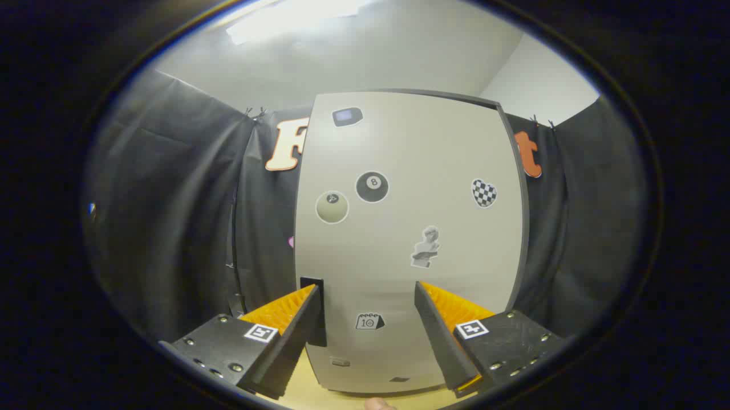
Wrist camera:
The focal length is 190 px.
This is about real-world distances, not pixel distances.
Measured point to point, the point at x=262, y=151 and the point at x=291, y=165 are 0.229 meters apart.
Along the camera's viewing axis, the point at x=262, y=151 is 0.779 meters out.
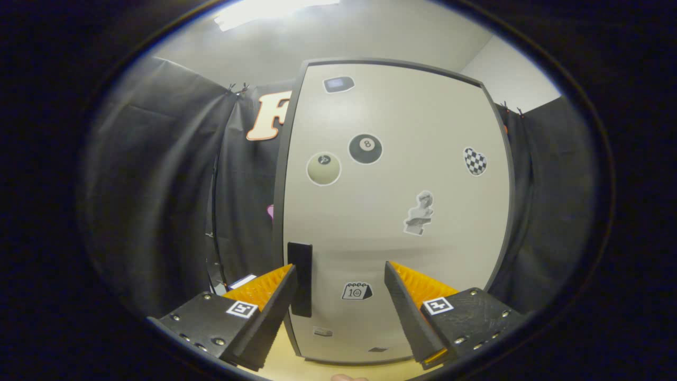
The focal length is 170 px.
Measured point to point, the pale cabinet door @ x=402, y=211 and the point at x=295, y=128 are 0.177 meters apart.
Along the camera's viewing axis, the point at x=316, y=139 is 0.200 meters out.
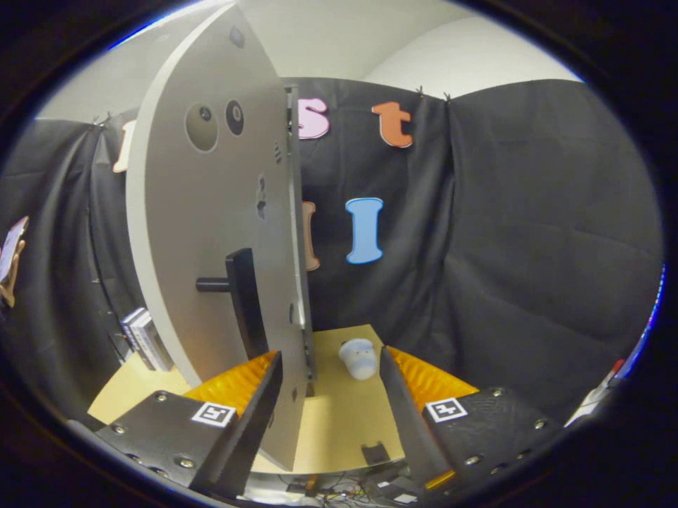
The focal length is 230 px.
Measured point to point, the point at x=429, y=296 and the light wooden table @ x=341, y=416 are 0.823 meters apart.
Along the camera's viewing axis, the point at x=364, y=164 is 0.841 meters out.
